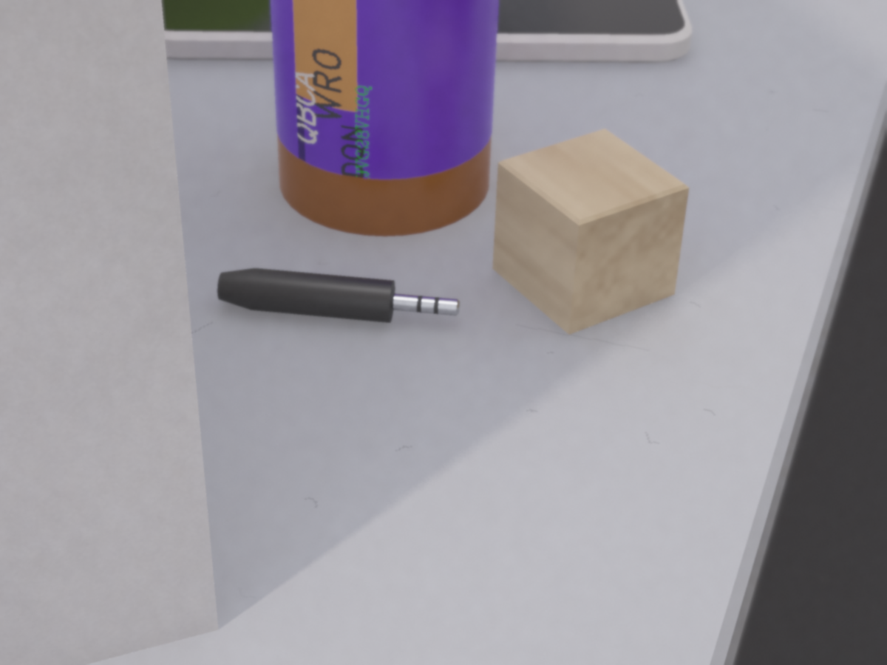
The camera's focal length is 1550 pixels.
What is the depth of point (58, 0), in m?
0.182
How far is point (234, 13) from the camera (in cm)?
41.9
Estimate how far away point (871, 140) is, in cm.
39.0
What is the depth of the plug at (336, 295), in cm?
31.9
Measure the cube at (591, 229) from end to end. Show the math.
Actual size ≈ 4.4 cm
Opposite edges: (493, 260), (686, 200)
Apparent size = √((686 - 493)² + (260 - 200)²) = 202 px
